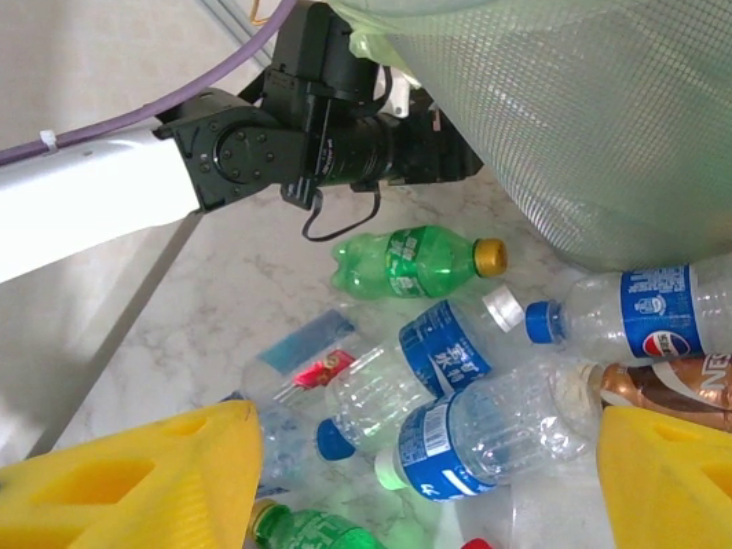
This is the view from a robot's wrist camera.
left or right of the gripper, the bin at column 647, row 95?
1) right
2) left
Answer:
1) right
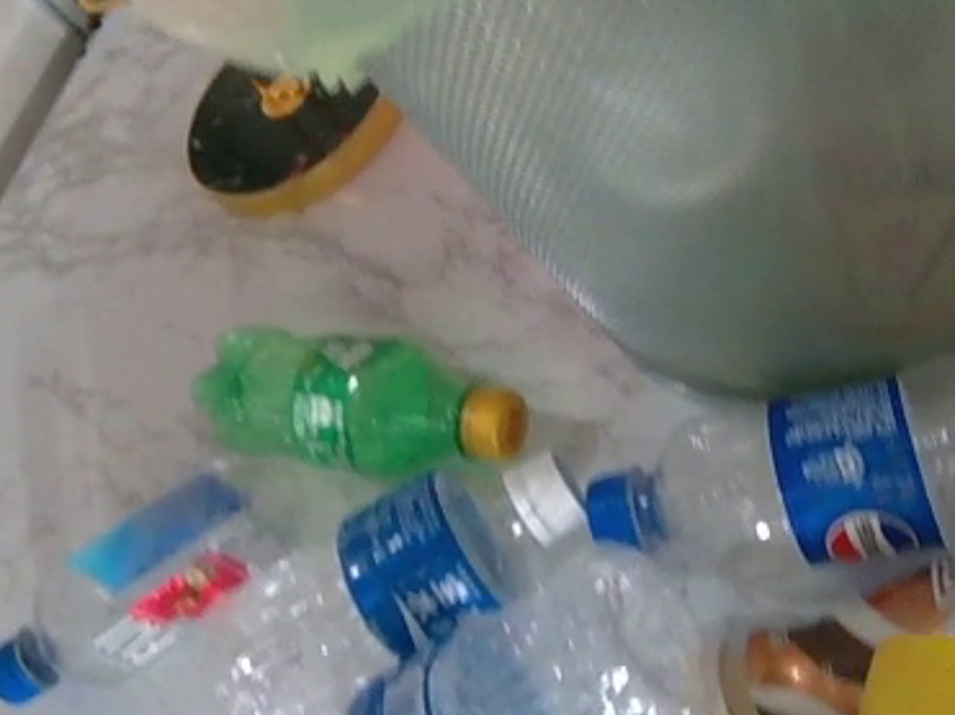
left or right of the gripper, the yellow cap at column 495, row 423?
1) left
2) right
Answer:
2) right
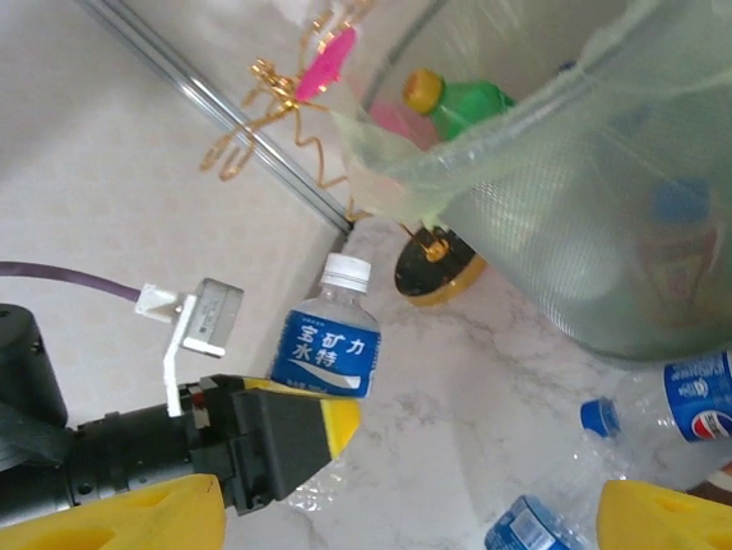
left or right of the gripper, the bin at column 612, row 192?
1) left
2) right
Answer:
2) right
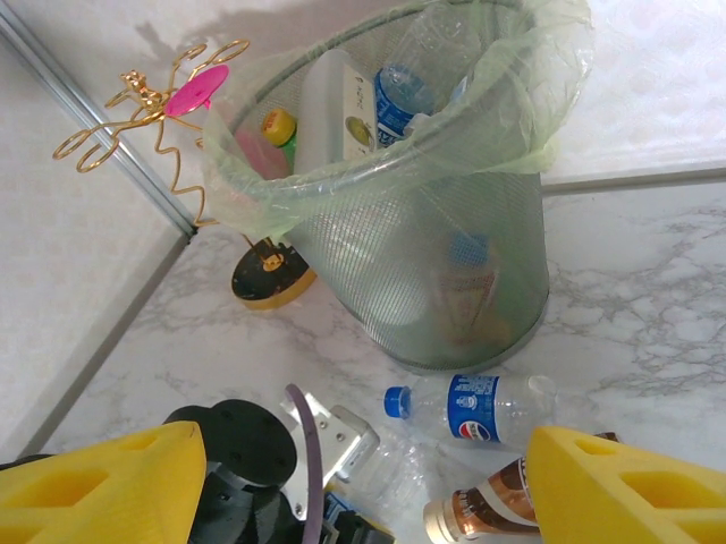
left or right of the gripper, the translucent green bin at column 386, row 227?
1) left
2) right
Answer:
2) right
